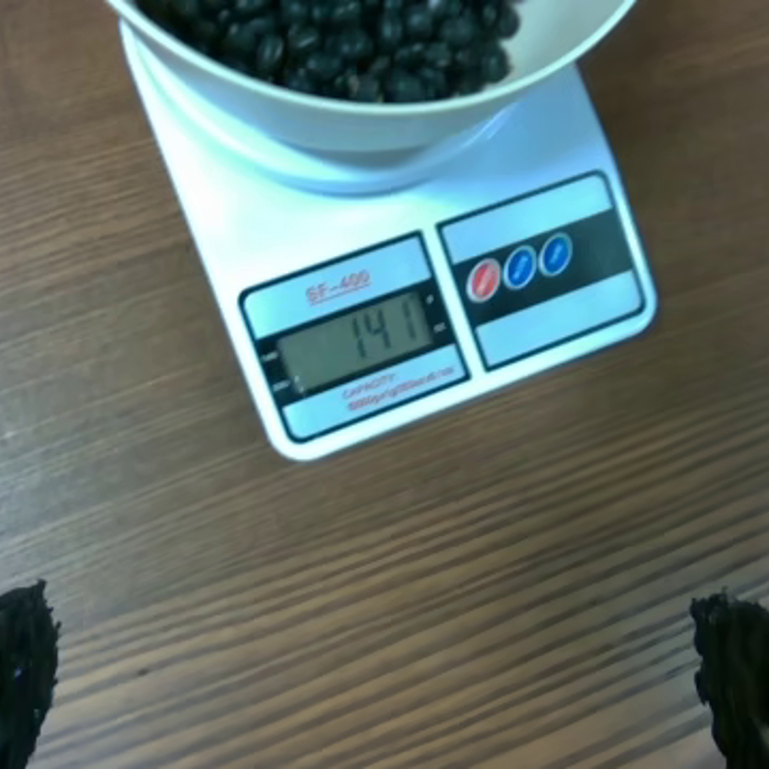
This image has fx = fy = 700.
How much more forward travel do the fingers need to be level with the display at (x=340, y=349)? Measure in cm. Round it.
15 cm
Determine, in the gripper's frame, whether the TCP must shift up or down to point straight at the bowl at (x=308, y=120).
up
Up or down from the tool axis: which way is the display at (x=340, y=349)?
down
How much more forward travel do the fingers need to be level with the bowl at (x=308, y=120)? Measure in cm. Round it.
11 cm
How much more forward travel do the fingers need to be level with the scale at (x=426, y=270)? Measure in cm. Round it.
17 cm
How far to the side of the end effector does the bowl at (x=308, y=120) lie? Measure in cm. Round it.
left by 2 cm
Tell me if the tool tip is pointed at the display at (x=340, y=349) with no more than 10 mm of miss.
no
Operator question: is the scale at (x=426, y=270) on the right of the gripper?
yes
